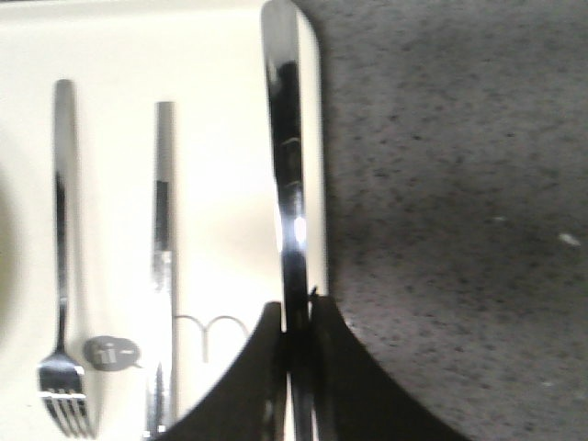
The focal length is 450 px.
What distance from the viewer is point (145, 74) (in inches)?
9.16

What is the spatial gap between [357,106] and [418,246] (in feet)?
0.240

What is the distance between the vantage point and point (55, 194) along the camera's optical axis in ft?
0.786

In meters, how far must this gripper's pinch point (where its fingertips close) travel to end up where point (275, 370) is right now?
0.034

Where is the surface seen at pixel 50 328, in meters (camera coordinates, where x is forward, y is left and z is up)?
(0.240, 0.126, -0.062)

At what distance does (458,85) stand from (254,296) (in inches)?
5.50

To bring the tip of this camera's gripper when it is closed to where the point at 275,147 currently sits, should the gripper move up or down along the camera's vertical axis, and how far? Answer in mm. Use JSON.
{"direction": "up", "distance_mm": 45}

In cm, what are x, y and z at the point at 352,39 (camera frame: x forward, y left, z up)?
(22.0, -3.0, 8.3)

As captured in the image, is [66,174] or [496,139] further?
[66,174]

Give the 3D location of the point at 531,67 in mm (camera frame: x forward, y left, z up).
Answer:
(208, -109, 65)

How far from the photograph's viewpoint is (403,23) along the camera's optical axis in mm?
216

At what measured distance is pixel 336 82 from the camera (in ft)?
0.724

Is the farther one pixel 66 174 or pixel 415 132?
pixel 66 174

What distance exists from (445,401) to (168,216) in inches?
6.27

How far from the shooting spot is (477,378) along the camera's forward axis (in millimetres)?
210

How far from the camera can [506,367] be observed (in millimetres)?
208

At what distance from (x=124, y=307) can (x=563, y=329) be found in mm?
210

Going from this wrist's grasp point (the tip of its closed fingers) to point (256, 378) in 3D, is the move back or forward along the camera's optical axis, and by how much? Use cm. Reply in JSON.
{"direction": "back", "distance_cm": 3.8}

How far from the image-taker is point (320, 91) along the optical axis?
0.727ft

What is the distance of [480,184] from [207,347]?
15.4 cm

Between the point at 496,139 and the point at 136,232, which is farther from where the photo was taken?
the point at 136,232

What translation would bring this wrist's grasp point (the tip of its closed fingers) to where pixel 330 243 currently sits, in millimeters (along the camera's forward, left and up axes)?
(104, -16, 15)

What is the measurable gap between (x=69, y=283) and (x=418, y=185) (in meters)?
0.185

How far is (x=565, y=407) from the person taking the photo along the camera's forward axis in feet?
0.669

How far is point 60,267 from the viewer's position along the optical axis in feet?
0.784
